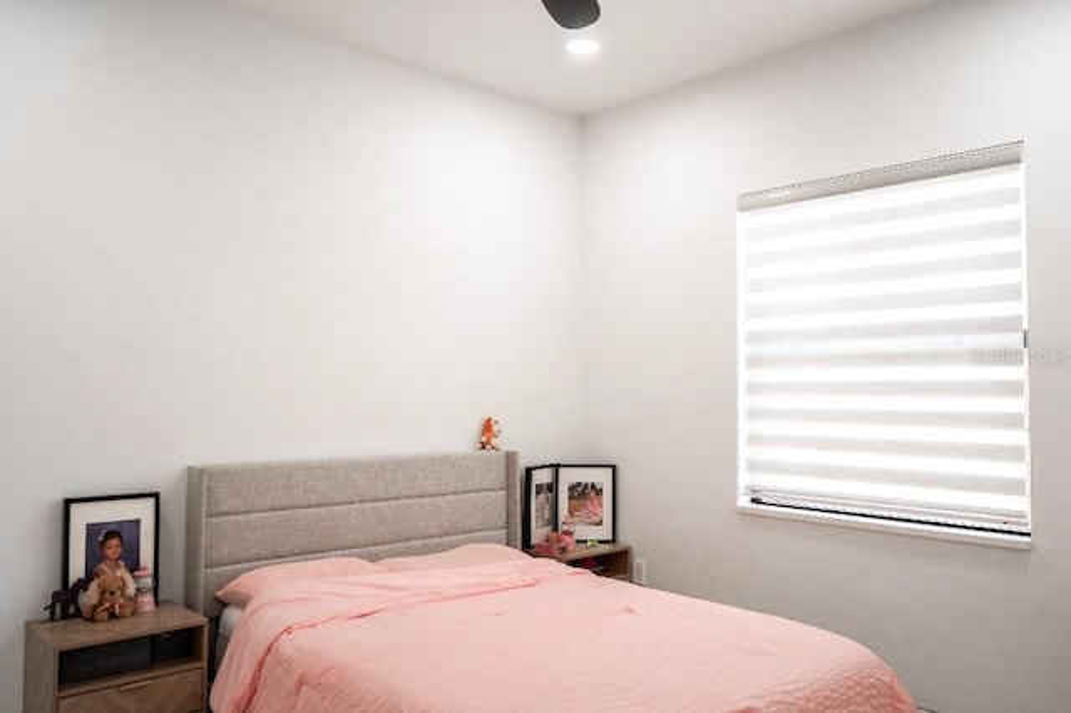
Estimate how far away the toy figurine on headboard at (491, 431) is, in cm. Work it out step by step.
Edge pixels: (491, 416), (488, 450)
Physical size ≈ 17.7 cm
Size in the image = √((491 − 488)² + (450 − 416)²) = 34 px
Focal length ≈ 810 px
Depth = focal length × physical size / size in the image = 810 × 17.7 / 34 = 421.7 cm
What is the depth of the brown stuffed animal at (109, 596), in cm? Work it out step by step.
Edge pixels: (81, 608), (136, 608)
Physical size ≈ 18.4 cm
Size in the image = 136 − 81 = 55 px
Depth = focal length × physical size / size in the image = 810 × 18.4 / 55 = 271.0 cm
